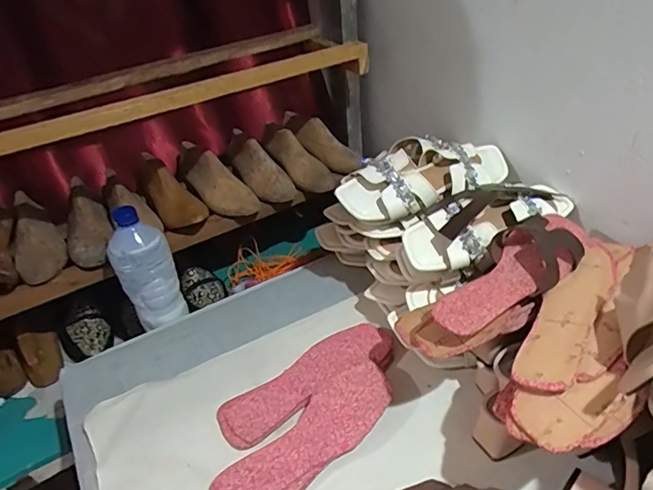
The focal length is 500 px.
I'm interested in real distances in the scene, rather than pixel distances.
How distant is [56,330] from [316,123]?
0.642 meters

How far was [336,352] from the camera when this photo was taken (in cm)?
70.5

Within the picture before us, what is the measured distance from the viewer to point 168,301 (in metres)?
0.833

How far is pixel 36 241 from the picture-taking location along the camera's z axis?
86.1 centimetres

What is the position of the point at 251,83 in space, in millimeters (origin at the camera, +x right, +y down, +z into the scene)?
(-116, -253, 788)

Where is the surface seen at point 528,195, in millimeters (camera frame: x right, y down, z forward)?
(284, -70, 673)

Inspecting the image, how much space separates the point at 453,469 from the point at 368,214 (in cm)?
34.1

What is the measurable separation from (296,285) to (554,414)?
503mm

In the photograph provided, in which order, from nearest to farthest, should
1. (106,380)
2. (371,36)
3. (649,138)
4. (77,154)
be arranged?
(649,138) → (106,380) → (371,36) → (77,154)

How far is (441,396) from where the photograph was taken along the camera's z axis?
2.133ft

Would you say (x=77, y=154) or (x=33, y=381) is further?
(x=77, y=154)

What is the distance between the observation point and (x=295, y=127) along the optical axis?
1.105m

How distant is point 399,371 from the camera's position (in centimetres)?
69.1

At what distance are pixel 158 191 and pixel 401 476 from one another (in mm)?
670

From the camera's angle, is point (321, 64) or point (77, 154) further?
point (77, 154)

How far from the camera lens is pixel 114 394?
70.4 centimetres

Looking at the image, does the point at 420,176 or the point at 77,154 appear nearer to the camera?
the point at 420,176

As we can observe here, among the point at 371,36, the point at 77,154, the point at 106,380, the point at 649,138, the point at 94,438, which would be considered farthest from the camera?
the point at 77,154

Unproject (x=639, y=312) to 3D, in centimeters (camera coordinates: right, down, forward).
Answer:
(27.2, 5.8, 41.0)

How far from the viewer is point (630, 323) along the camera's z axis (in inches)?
16.54

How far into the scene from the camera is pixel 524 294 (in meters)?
0.533

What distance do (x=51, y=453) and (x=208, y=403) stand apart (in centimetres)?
33.1

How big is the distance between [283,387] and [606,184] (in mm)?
513
